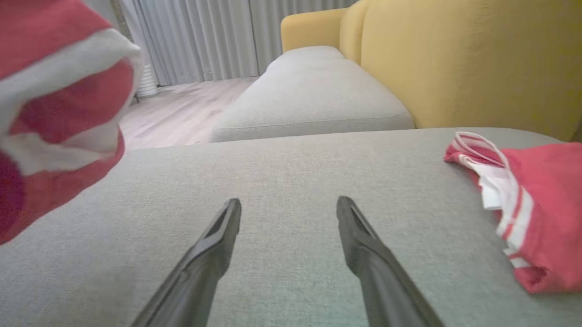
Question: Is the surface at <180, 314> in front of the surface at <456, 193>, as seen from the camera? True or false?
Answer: true

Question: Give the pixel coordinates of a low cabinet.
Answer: low cabinet not found

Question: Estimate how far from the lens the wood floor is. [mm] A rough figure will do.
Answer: 2368

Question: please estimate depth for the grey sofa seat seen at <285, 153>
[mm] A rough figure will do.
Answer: 355

